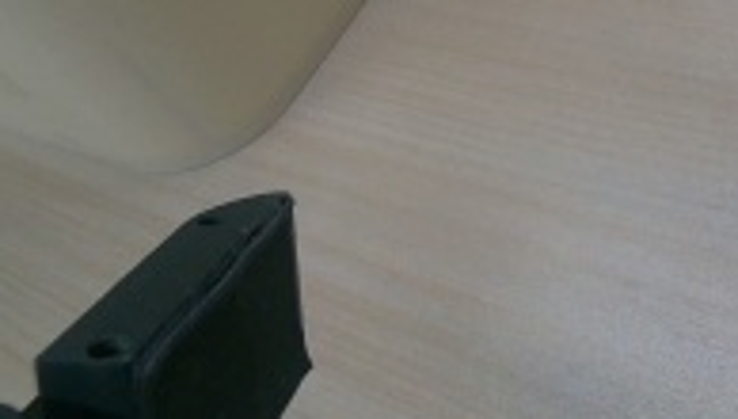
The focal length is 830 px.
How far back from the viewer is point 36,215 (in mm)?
192

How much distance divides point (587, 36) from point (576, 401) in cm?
7.4

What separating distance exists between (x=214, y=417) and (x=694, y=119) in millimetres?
101

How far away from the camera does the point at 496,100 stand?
0.527ft

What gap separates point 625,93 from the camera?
150 millimetres

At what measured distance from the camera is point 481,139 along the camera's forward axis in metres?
0.16

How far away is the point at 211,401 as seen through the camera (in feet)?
0.26

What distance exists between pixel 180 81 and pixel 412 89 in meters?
0.04

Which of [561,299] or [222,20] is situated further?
[222,20]

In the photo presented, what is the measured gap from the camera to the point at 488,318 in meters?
0.14

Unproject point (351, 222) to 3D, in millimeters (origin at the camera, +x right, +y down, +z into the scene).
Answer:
(-2, 2, 159)

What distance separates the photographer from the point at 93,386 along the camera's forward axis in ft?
0.23

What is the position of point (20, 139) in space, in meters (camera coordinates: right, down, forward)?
(-0.079, -0.017, 0.208)

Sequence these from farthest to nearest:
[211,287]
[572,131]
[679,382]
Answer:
[572,131] > [679,382] > [211,287]

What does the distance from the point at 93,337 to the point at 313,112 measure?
110mm

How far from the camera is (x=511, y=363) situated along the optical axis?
13.2 cm

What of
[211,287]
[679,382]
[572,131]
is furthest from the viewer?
[572,131]

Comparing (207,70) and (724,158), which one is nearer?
(724,158)

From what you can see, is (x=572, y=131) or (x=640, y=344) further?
(x=572, y=131)

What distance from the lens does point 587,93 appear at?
0.15 metres

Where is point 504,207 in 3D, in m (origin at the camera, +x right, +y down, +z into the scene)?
(0.025, 0.000, 0.147)

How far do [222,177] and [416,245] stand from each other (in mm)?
48

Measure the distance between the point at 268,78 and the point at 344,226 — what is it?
0.118 feet
